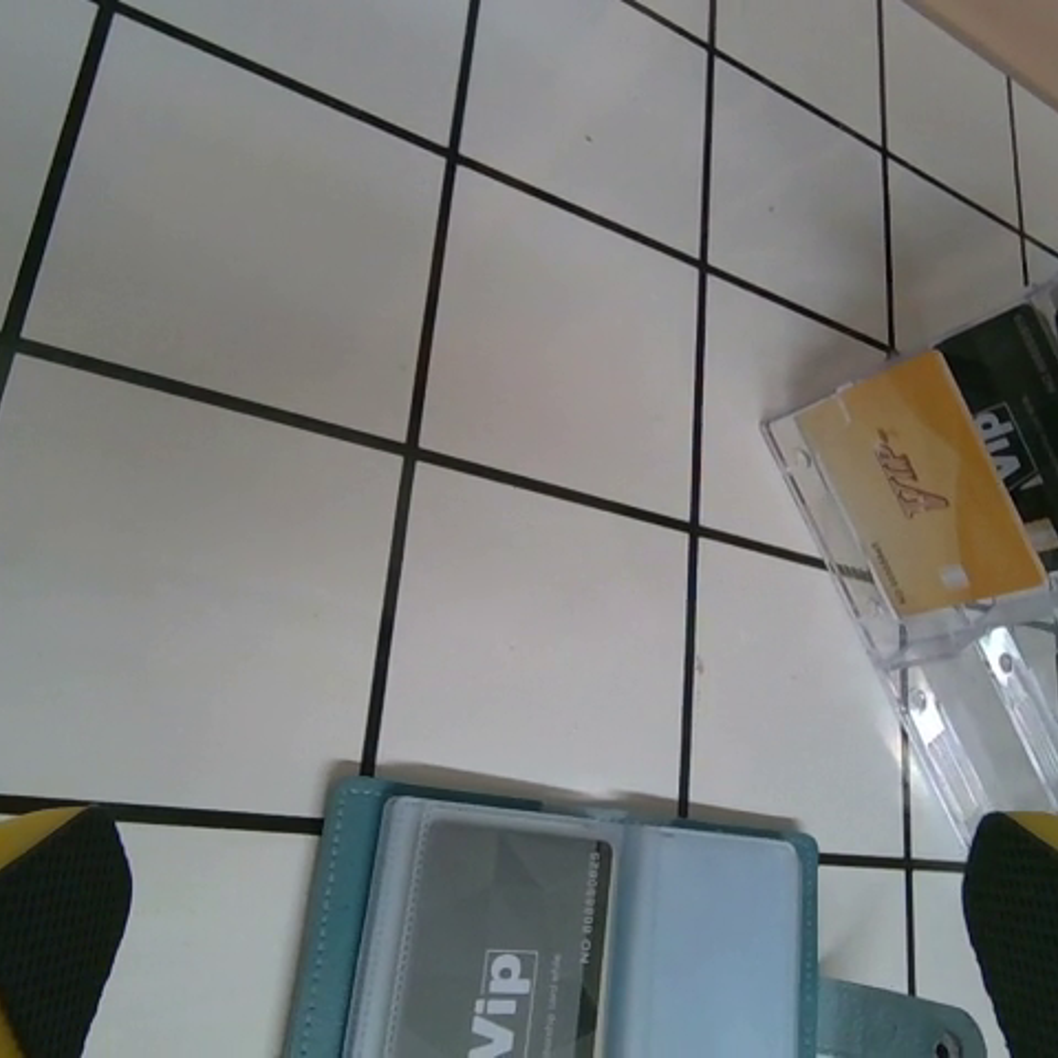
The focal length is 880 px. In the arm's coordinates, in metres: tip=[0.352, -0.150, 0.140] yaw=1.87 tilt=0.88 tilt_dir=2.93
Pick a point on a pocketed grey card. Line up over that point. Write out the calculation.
Pocketed grey card: pixel (505, 931)
Where the gripper would land: (255, 812)
Error right in the image ≈ 0.060 m
Error up in the image ≈ -0.028 m
Image right, in the arm's axes = (cos(yaw), sin(yaw)) = (cos(1.87), sin(1.87)) = (-0.295, 0.956)
Image up, in the arm's axes = (-sin(yaw), cos(yaw)) = (-0.956, -0.295)
Move = error right × image right + error up × image up = 0.060 × (-0.295, 0.956) + (-0.028) × (-0.956, -0.295) = (0.009, 0.066) m
New position = tip + move = (0.352, -0.150) + (0.009, 0.066) = (0.361, -0.084) m
Distance to move = √(0.009² + 0.066²) = 0.067 m
Lined up to begin with (within 0.02 m)? 0.067 ≥ 0.02, so no
